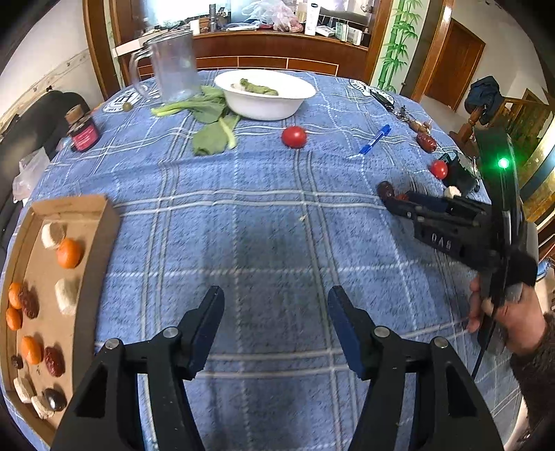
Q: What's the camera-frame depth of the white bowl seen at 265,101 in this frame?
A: Depth: 24.0 cm.
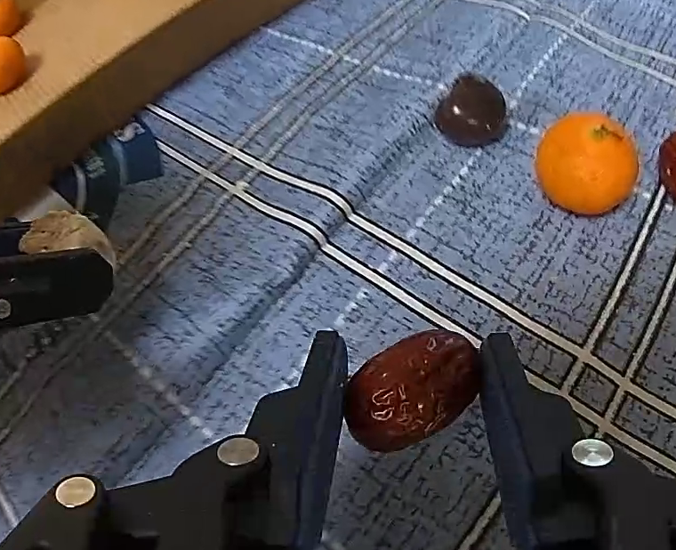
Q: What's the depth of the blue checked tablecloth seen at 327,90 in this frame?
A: Depth: 22.4 cm.
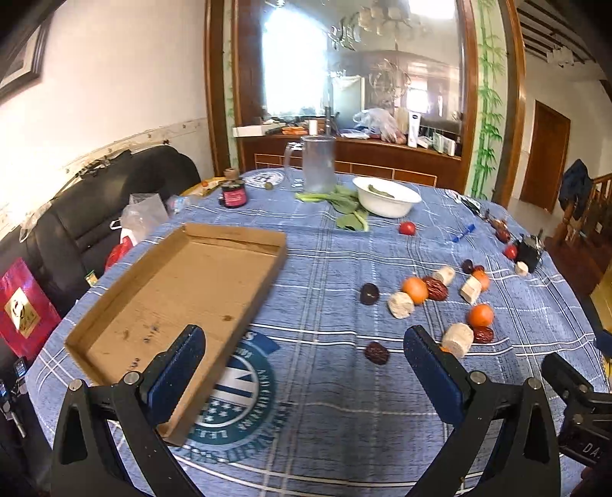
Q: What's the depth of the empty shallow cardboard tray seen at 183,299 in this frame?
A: Depth: 28.1 cm.
